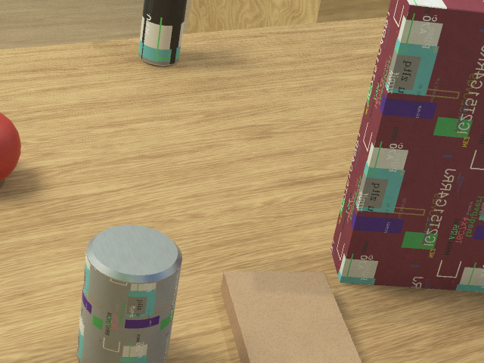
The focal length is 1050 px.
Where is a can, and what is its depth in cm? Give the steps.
Location: (128, 296)
Opposite edges: (83, 291), (175, 300)
Apparent span = sqrt((175 - 83)**2 + (300 - 291)**2) = 92 px
Physical span ~ 7.2 cm
Distance from the camera = focal length * physical span / apparent span = 1050 * 7.2 / 92 = 82.2 cm
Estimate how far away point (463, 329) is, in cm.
97.0
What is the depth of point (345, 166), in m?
1.20
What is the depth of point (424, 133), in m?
0.92
